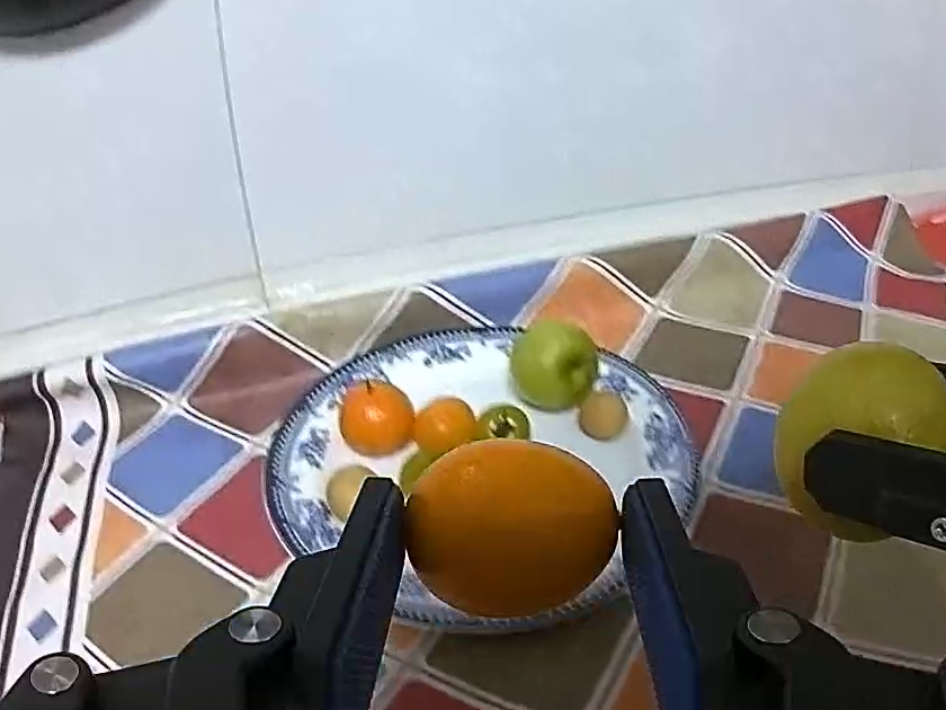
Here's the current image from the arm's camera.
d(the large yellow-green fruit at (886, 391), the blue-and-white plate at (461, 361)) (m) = 0.304
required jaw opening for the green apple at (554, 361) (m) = 0.048
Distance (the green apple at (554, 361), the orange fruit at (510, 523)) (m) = 0.261
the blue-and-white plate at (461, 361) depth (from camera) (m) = 0.420
